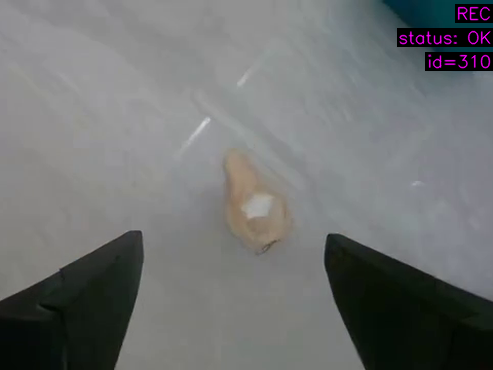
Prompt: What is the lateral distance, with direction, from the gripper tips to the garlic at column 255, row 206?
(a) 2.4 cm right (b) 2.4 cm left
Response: (a) 2.4 cm right

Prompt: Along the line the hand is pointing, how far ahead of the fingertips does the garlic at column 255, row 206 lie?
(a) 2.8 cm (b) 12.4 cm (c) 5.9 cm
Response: (b) 12.4 cm

